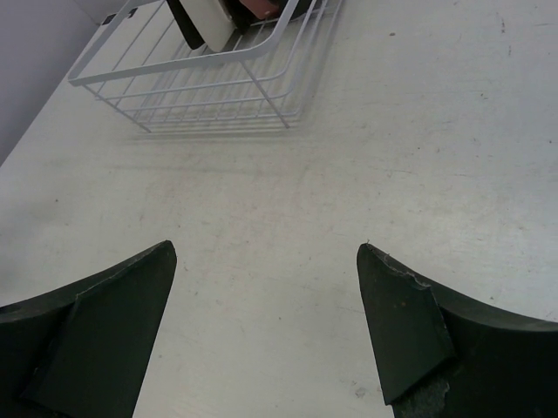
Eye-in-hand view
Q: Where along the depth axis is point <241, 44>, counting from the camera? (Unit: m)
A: 0.518 metres.
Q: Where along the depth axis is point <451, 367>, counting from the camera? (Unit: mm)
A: 72 millimetres.
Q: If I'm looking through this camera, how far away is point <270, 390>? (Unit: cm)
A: 27.0 centimetres.
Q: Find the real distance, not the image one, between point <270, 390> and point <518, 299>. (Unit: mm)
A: 193 millimetres.
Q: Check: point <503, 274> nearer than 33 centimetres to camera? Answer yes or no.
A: Yes.
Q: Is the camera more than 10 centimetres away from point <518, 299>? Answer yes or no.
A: Yes.
